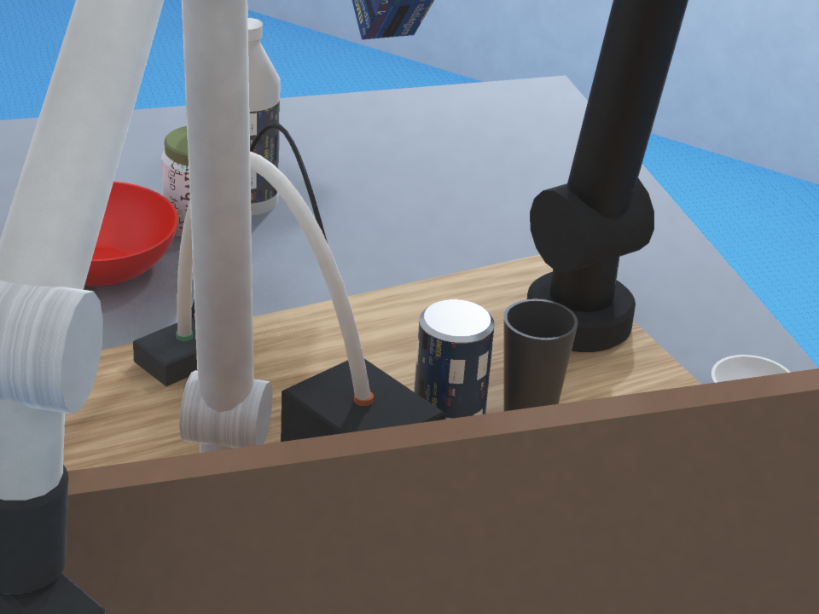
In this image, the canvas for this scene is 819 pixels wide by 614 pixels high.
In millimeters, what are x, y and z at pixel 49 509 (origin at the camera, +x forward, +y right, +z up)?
(752, -161, -91)

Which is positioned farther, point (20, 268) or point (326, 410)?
point (326, 410)

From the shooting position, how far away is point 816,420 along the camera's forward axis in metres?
1.01

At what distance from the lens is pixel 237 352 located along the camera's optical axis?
120.1 cm

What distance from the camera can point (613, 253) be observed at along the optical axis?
1.61 m

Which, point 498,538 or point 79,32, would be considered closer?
point 79,32

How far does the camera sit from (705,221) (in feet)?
12.07

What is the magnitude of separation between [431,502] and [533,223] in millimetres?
713

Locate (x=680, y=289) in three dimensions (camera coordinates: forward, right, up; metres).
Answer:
(1.765, 0.284, 0.018)

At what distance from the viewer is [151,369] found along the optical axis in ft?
5.16

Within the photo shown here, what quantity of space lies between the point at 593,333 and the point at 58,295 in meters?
0.98

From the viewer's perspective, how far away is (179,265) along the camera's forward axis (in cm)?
152.1

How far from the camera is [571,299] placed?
5.404 feet

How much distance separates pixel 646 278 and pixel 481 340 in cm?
38.4

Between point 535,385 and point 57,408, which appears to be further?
point 535,385

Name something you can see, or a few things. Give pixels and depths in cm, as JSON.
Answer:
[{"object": "can", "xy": [455, 357], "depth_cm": 145.2}]

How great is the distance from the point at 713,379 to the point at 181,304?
50.2 centimetres

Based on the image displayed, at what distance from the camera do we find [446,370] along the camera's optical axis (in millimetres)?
1460
